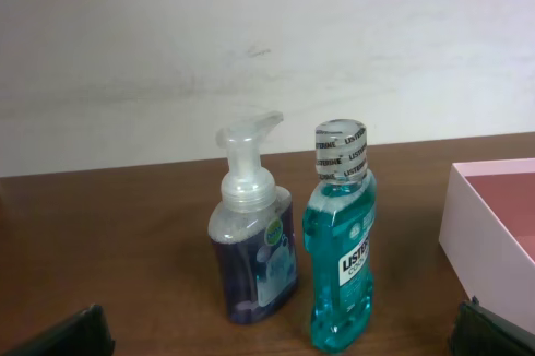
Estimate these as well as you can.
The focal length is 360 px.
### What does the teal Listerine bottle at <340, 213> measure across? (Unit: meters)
0.043 m

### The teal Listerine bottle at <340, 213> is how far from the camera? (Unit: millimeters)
211 mm

